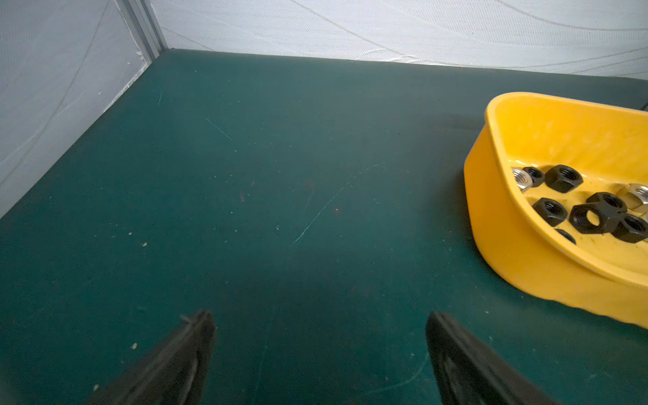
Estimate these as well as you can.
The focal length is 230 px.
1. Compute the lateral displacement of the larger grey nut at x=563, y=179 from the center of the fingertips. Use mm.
Probably 226 mm right.
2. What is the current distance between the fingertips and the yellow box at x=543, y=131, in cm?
Something like 26.5 cm.
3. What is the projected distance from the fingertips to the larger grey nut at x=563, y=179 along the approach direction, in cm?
About 13.2 cm along the axis.
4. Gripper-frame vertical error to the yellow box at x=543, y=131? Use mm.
You'd move 43 mm up.
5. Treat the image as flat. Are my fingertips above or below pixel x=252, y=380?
The fingertips appear above pixel x=252, y=380 in the image.
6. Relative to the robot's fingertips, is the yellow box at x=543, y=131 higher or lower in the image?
In the image, the yellow box at x=543, y=131 appears higher than the robot's fingertips.
